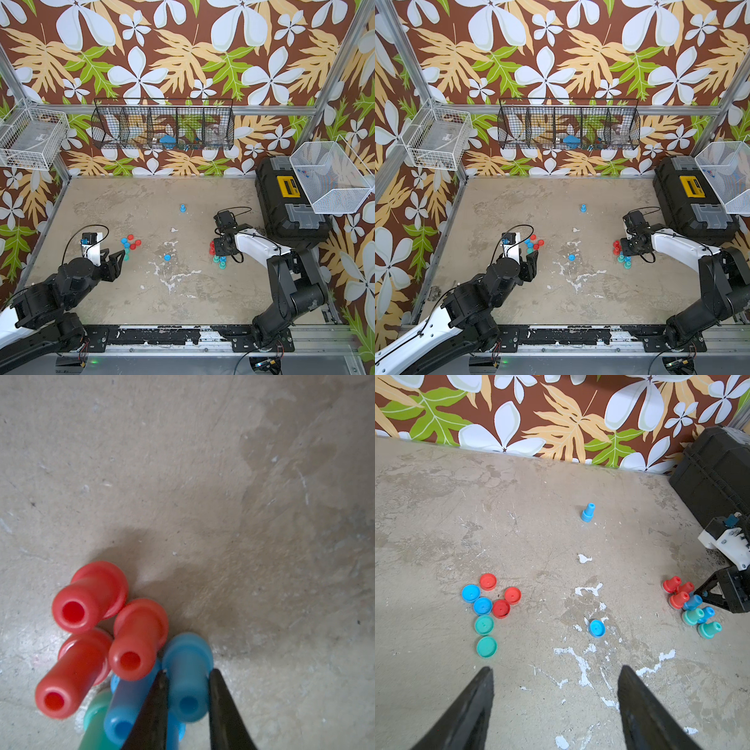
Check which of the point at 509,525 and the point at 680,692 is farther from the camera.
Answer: the point at 509,525
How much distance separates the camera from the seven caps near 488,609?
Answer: 31.2 cm
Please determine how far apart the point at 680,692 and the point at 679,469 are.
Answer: 61.5 cm
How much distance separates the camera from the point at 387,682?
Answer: 23.8 cm
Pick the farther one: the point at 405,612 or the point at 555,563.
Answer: the point at 555,563
